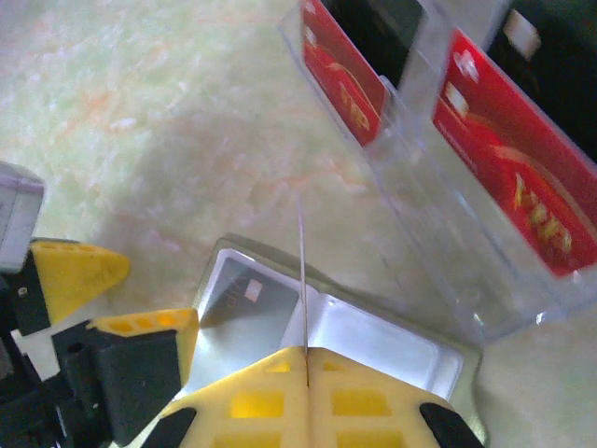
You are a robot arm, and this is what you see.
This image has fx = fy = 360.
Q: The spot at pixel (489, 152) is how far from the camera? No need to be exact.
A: 14 cm.
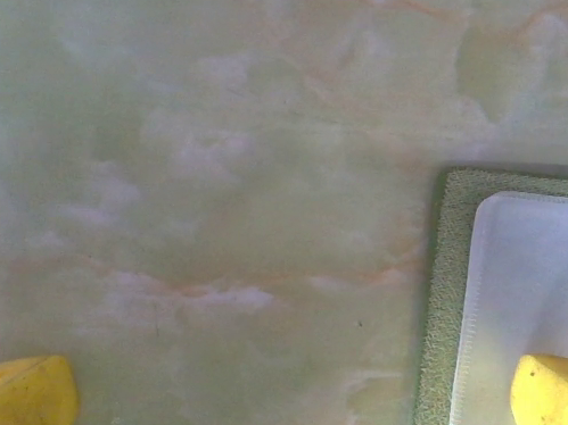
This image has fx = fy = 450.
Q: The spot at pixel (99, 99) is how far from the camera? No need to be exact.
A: 9 cm.
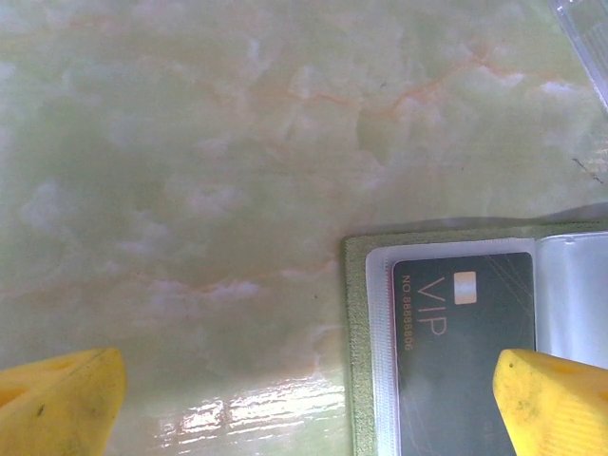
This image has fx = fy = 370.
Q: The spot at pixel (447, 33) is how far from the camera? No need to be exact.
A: 14 cm.
